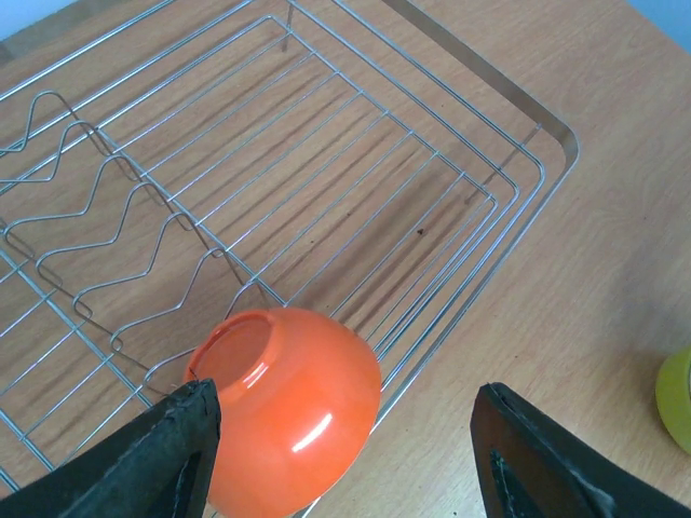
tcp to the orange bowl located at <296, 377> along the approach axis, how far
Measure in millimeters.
84 mm
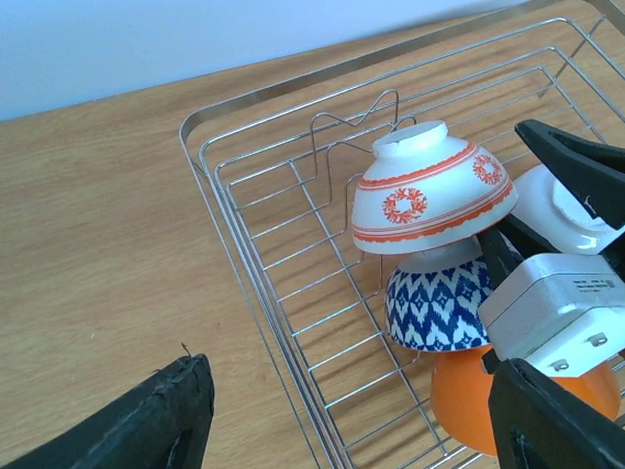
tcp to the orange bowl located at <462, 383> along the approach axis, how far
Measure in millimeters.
121 mm
